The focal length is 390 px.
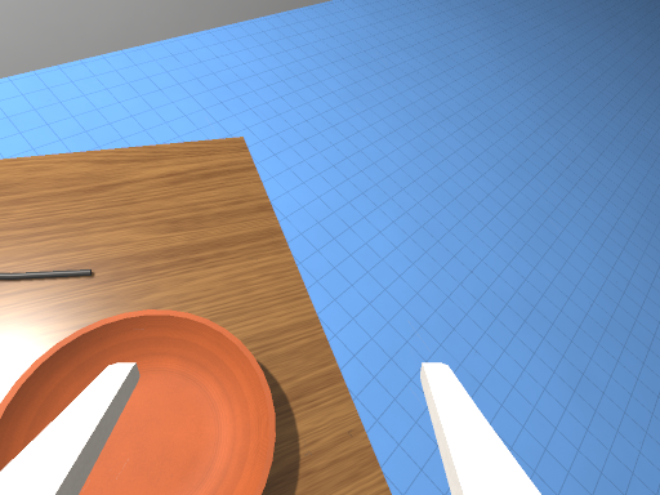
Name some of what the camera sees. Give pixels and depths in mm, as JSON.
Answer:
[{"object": "bowl", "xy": [170, 413], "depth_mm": 201}]

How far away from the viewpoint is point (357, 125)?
1.211 feet

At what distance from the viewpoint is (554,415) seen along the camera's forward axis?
0.262 m

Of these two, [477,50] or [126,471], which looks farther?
[477,50]

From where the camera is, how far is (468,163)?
383mm

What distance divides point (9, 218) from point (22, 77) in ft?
0.431

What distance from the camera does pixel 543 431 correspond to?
25.4 cm

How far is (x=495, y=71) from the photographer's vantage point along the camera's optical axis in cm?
49.7

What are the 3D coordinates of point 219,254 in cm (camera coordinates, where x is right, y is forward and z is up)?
(-7.3, 26.0, -0.5)

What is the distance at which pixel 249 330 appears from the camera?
9.38 inches

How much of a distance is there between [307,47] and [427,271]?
27.7cm

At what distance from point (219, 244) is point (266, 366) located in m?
0.088

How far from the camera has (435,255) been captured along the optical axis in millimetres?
309

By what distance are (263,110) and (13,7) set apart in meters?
0.416

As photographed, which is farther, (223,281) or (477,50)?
(477,50)

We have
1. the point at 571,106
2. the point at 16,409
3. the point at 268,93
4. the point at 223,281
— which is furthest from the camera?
the point at 571,106

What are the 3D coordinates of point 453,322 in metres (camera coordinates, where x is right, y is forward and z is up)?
(0.088, 0.280, -0.054)

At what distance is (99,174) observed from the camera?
0.882ft
